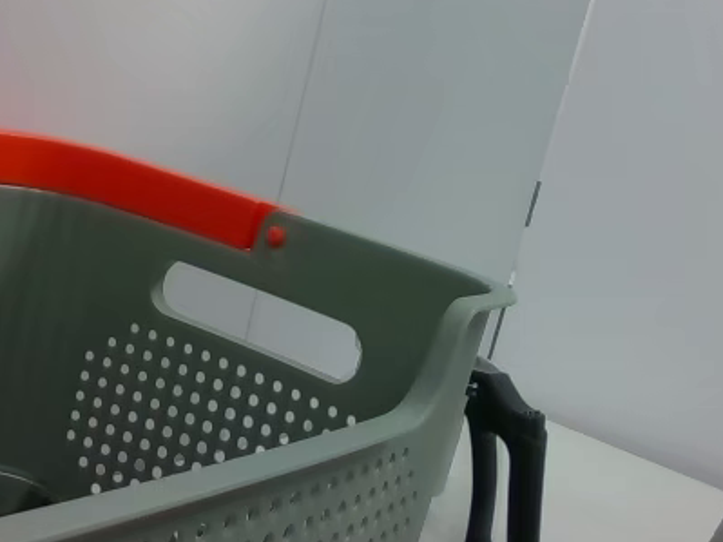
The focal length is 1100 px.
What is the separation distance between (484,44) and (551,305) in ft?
0.89

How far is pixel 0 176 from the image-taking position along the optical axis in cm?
49.4

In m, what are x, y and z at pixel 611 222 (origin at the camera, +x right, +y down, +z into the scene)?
(0.222, -0.043, 0.992)

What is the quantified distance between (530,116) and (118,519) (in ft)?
2.59

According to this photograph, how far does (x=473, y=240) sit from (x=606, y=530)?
0.29 meters

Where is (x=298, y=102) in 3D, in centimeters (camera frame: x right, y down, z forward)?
(-4.0, -10.6, 69.2)

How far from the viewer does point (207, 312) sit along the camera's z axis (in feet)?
2.23

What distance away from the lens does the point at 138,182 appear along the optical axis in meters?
0.51

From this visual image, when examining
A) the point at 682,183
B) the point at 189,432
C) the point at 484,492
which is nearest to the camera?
the point at 189,432

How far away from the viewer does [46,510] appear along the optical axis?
22.0cm

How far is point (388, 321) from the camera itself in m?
0.45

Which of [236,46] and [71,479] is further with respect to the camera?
[236,46]

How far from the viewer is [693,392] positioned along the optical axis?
959 mm

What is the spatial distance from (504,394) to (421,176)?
299 millimetres

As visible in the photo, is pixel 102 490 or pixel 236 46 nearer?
pixel 102 490

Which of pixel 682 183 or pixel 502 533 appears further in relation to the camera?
pixel 682 183

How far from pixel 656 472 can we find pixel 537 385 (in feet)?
0.48

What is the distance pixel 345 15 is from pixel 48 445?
33.5 centimetres

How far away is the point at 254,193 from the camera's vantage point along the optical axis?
0.68 m

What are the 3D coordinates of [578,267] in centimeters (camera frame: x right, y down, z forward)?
(19.6, -0.3, 100.7)

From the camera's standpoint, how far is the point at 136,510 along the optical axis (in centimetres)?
23.1

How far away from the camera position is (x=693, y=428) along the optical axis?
37.76 inches

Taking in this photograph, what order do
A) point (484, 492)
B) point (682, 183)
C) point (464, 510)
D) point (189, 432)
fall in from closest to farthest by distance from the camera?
1. point (189, 432)
2. point (484, 492)
3. point (464, 510)
4. point (682, 183)
